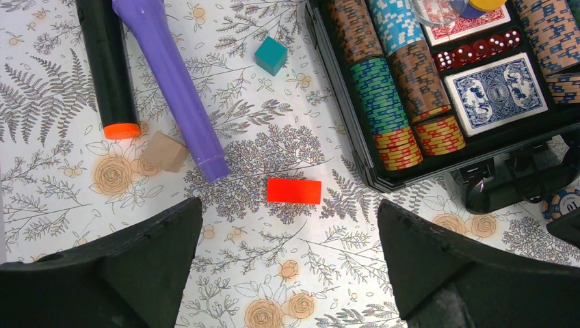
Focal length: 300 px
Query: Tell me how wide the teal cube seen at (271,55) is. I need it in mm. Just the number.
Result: 30
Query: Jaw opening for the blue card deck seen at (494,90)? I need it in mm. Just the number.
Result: 63
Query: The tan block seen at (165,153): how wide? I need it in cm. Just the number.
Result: 3.7
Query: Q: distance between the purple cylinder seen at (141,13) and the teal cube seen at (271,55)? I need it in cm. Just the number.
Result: 13.1
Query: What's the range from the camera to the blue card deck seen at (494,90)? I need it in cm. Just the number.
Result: 29.9
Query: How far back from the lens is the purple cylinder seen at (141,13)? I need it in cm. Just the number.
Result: 28.5
